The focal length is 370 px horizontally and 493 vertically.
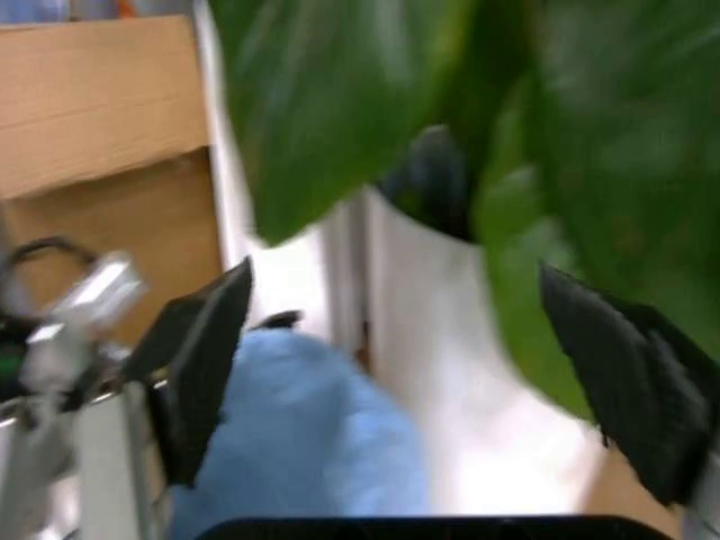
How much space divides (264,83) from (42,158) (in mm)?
524

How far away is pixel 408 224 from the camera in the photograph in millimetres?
386

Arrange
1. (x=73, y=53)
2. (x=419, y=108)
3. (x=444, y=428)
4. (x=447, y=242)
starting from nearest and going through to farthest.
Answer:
(x=419, y=108), (x=447, y=242), (x=444, y=428), (x=73, y=53)

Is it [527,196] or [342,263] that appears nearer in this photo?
[527,196]

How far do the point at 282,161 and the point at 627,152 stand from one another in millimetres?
193

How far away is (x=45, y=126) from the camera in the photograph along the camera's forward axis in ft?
1.76

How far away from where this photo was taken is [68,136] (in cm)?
55.1

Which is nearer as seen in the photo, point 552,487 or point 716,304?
point 716,304

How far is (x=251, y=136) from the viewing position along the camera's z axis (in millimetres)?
217

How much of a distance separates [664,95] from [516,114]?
0.07 m

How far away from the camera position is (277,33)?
0.656 feet

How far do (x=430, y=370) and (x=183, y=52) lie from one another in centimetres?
59.6

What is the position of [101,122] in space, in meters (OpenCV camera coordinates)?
(-0.403, -0.181, 0.578)

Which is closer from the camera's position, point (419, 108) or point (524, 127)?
point (419, 108)

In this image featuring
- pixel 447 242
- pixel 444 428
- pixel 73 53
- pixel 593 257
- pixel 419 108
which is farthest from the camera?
pixel 73 53

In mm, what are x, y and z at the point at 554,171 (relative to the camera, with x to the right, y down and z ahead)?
(127, -49, 232)

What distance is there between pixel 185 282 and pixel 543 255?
0.74 metres

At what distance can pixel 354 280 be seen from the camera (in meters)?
0.80

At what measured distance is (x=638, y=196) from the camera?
0.20 m

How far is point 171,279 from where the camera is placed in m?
0.77

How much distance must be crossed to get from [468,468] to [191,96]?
64.3cm

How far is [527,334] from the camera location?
261 millimetres

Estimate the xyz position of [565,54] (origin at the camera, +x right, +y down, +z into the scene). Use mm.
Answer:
(122, -95, 210)
